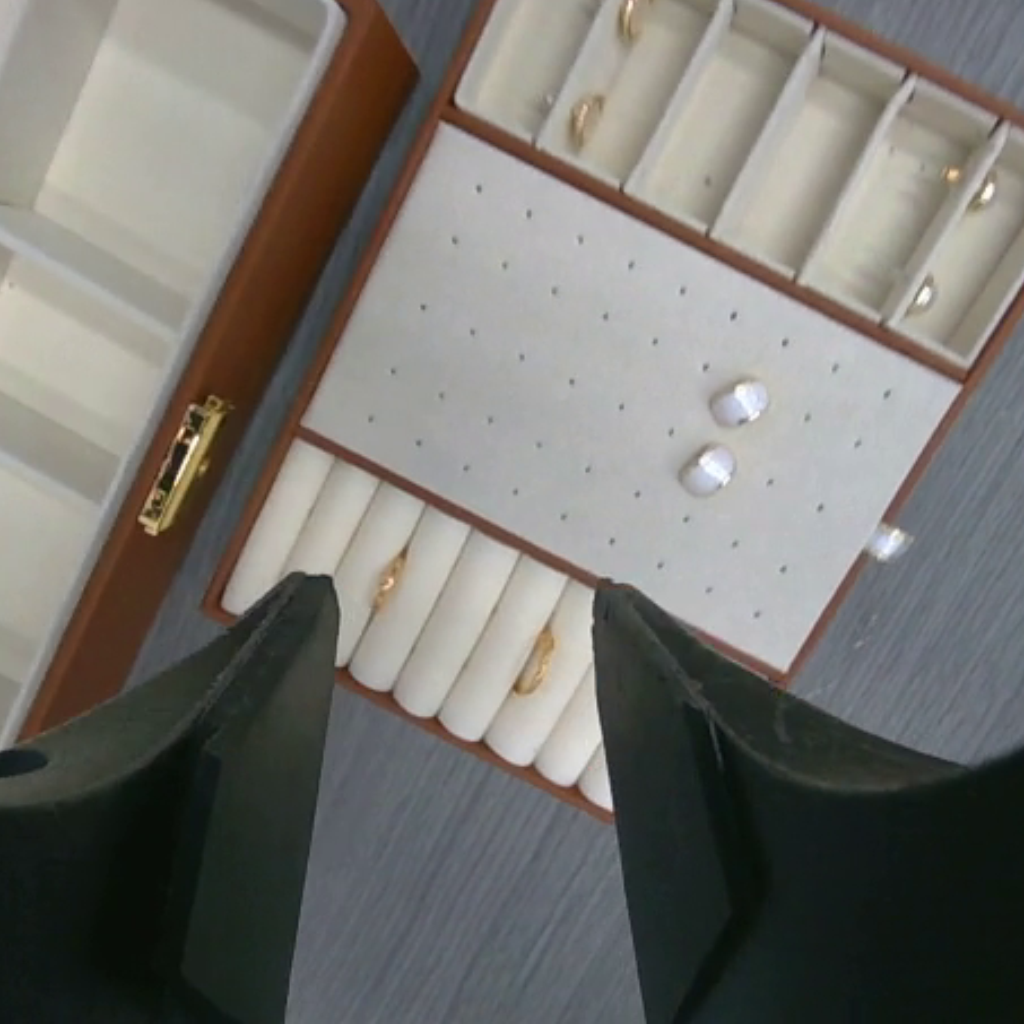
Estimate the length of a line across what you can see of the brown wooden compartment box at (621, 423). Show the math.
Physical size ~ 21.0 cm
Edges: (459, 742), (832, 13)
Size in the image = sqrt((832 - 459)**2 + (742 - 13)**2) = 819 px
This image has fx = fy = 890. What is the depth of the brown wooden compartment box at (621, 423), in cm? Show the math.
Depth = focal length * physical size / size in the image = 890 * 21.0 / 819 = 22.8 cm
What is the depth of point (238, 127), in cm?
24.6
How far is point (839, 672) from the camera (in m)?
0.261
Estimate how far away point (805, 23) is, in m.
0.210
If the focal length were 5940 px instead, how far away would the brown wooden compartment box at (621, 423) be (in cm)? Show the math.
Depth = focal length * physical size / size in the image = 5940 * 21.0 / 819 = 152.3 cm
